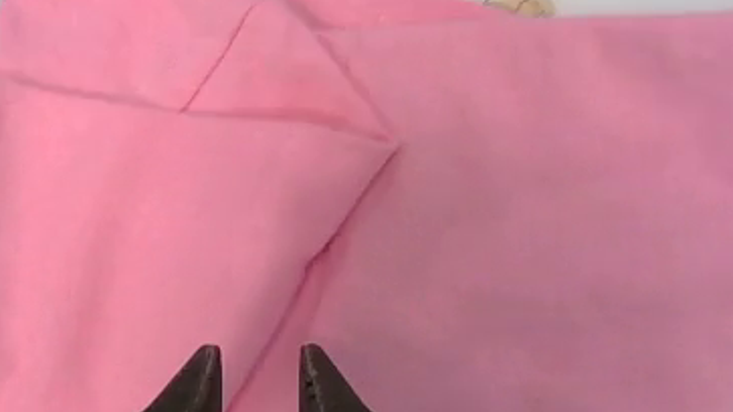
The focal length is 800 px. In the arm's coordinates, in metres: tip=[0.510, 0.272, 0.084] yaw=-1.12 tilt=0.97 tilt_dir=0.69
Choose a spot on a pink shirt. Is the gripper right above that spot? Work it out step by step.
Pink shirt: at (590, 213)
Going straight down, the gripper lands at: (337, 347)
Offset right in the image ≈ 0.062 m
Offset up in the image ≈ 0.033 m
Image right, in the arm's axes = (cos(yaw), sin(yaw)) = (cos(-1.12), sin(-1.12)) = (0.436, -0.900)
Image up, in the arm's axes = (-sin(yaw), cos(yaw)) = (0.900, 0.436)
Move = offset right × image right + offset up × image up = 0.062 × (0.436, -0.900) + 0.033 × (0.900, 0.436) = (0.057, -0.041) m
Target = tip + move = (0.510, 0.272) + (0.057, -0.041) = (0.567, 0.231) m
Length of the move = √(0.057² + (-0.041)²) = 0.070 m
Lined up (within 0.02 m)? 0.070 ≥ 0.02, so no
